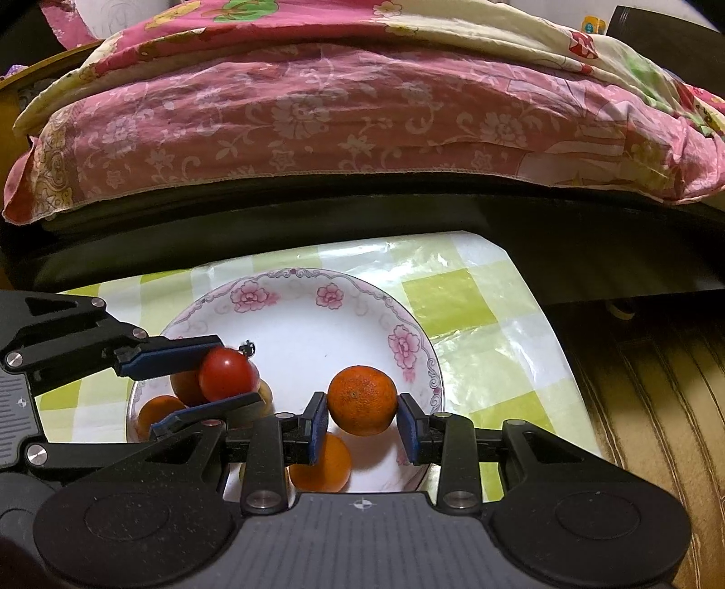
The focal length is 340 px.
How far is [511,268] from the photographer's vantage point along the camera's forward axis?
0.257 m

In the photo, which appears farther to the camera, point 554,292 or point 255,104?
point 554,292

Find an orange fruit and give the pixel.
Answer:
[320, 465]

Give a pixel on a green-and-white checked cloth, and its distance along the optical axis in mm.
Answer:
[471,299], 239 mm

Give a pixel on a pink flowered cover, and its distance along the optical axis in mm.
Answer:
(345, 118), 218 mm

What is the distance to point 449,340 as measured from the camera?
21.9 centimetres

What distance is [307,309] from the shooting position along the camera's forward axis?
0.224m

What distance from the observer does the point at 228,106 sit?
0.203 metres

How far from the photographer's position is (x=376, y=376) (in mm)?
143

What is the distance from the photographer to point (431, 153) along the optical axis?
0.794 ft

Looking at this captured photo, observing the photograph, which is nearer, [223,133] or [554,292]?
[223,133]

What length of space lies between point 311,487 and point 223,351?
7.6cm

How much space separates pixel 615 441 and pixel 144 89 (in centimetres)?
75.5

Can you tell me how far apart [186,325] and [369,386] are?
0.457 feet

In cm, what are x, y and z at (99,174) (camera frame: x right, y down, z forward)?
(-24.4, -13.2, 21.3)

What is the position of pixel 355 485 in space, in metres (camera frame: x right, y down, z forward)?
(-0.005, 0.084, 0.155)

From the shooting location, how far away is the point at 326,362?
20.7 centimetres

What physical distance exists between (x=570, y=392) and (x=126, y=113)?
0.407 meters

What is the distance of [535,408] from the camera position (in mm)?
183
